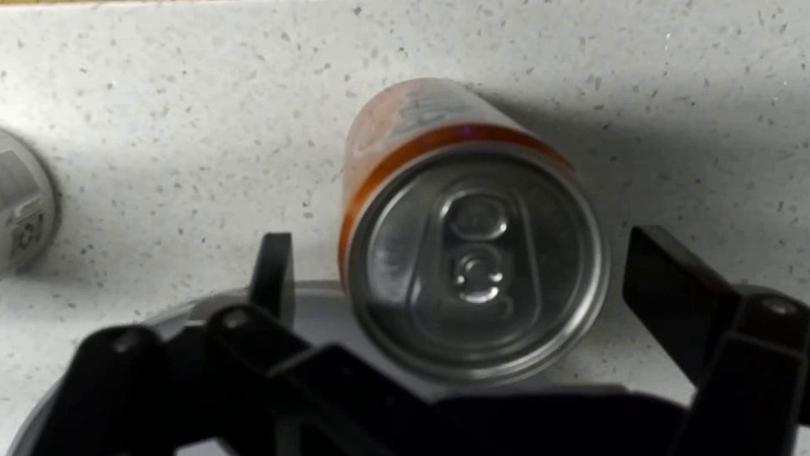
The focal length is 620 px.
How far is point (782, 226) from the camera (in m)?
0.234
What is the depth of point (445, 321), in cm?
13.1
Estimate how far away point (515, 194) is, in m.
0.127
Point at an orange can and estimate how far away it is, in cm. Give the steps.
Pixel: (475, 249)
Edges: (342, 223), (605, 240)
Size in the image = sqrt((605 - 342)^2 + (240 - 223)^2) = 264 px
Real size ≈ 5.6 cm
Distance = focal length * real size / size in the image = 620 * 5.6 / 264 = 13.2 cm
